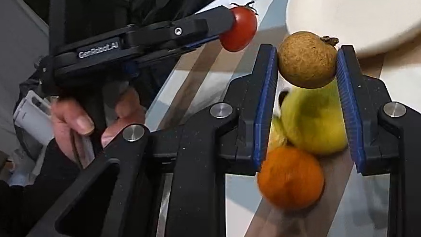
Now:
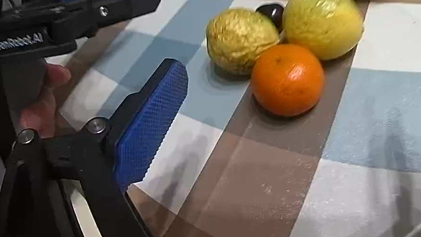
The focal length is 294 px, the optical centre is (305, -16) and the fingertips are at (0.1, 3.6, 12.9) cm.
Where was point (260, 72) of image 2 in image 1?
[263, 177]
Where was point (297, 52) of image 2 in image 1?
[290, 156]
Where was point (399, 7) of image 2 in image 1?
[412, 73]
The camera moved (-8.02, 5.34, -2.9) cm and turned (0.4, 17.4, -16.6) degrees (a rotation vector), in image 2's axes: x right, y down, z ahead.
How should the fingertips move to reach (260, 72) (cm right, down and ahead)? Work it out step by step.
Match in image 1: (263, 177)
Lens distortion: too large to triangulate
Estimated depth ~ 16.2 cm
Right of the camera ~ -2.6 cm
Down from the camera ~ 5.1 cm
Offset = (right, down, depth) - fingertips = (-2.6, 5.1, 16.2) - (0.1, 3.6, 12.9) = (-2.7, 1.5, 3.3) cm
If I closed now, would that point be between the fingertips? no
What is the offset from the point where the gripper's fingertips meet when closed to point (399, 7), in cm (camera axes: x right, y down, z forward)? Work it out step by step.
Match in image 1: (412, 73)
Lens distortion: large, but it has little effect on this depth
Without the rotation = (412, 73) rotated by (-0.4, -17.4, 16.6) degrees = (291, 84)
Parallax in x = 291 - 399 = -108 px
Pixels from centre = 291 - 305 = -14 px
Depth = (focal length * move right - pixels from centre * move ahead) / parallax = (294 * (-8.02) - (-14) * (-2.9)) / (-108) = (-2357.88 - 40.6) / (-108) = -2398.48 / (-108) = 22.2 cm
Right of the camera ~ 7.4 cm
Down from the camera ~ 1.9 cm
Offset = (right, down, depth) - fingertips = (7.4, 1.9, 22.2) - (0.1, 3.6, 12.9) = (7.3, -1.7, 9.3) cm
If I closed now, would that point be between the fingertips? no
